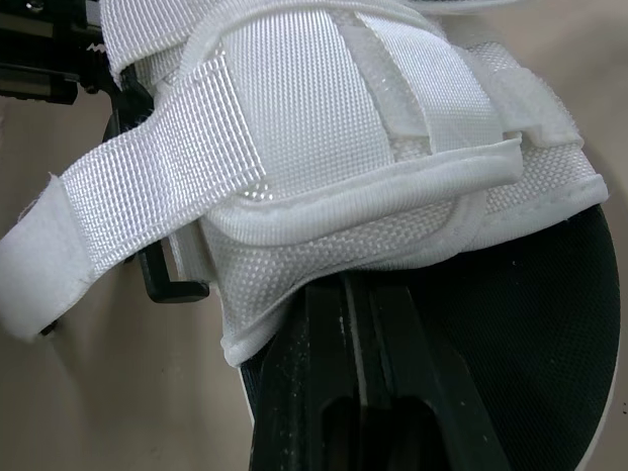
At what distance from the camera does point x=587, y=364 appear, in centimeters? Just the number. 8.6
distance camera point x=263, y=316
Answer in centimeters. Just the number. 7.8
Is point x=26, y=85 or point x=384, y=15 the nearer one? point x=384, y=15
point x=148, y=458 or point x=29, y=94 nearer to camera point x=148, y=458
What's the depth of point x=185, y=145 in this frame, in centimeters? Just the number. 7.2
Estimate, in the real 3D scene, the distance from point x=26, y=85 to point x=587, y=364. Answer in centimeters. Just the number. 17.8
